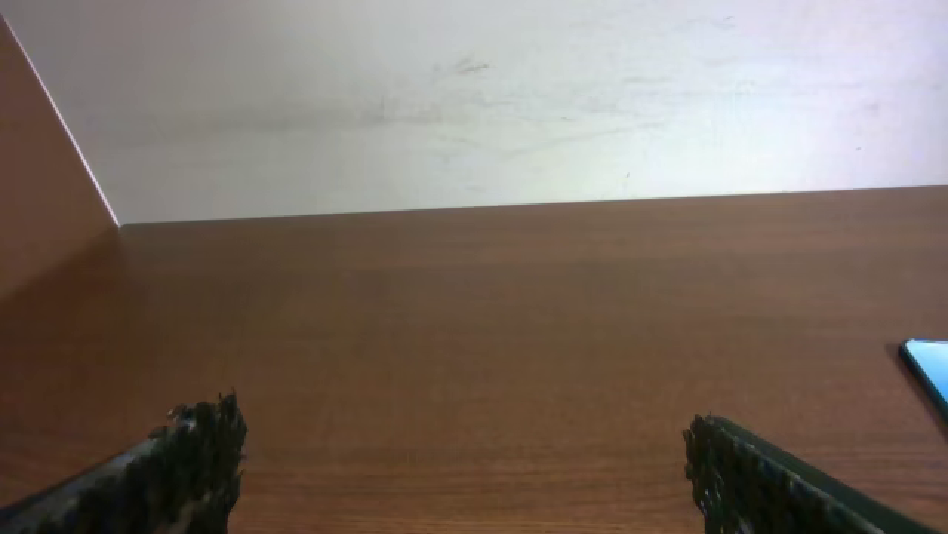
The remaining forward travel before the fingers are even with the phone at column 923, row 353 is 0.20 meters.
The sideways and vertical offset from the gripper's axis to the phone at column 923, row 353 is 0.31 meters to the right and 0.13 meters down.
